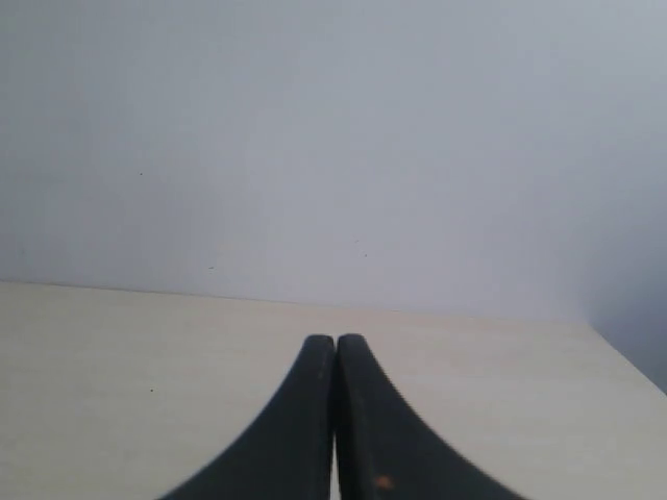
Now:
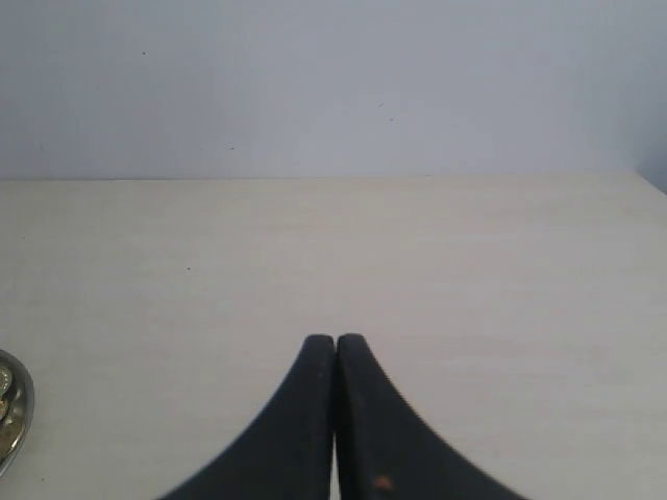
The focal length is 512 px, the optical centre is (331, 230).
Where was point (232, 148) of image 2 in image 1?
[211, 267]
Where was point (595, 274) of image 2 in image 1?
[551, 431]
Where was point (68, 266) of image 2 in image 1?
[26, 377]
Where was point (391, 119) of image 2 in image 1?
[365, 255]
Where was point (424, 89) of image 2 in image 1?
[397, 232]
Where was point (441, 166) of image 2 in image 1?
[409, 303]
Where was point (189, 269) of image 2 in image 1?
[150, 391]
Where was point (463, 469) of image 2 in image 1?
on the gripper
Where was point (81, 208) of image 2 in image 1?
[49, 315]
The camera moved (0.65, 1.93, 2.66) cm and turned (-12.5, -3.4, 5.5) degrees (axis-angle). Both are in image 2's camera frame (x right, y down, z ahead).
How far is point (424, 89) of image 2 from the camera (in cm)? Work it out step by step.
In image 1: (397, 232)
Lens distortion: small
Without the rotation = (397, 232) rotated by (12.5, 3.4, -5.5) degrees = (425, 110)
Shift in y = 110 - 89 = 21 px
Pixels from centre = 110 - 230 = -120 px
Depth = (focal length * move down - pixels from centre * move ahead) / shift = (512 * 1.93 - (-120) * 2.66) / 21 = (988.16 - (-319.2)) / 21 = 1307.36 / 21 = 62.3 cm
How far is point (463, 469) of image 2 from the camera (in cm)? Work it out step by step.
In image 1: it moves with the camera, so can't triangulate
Depth by eye: about 6.8 cm
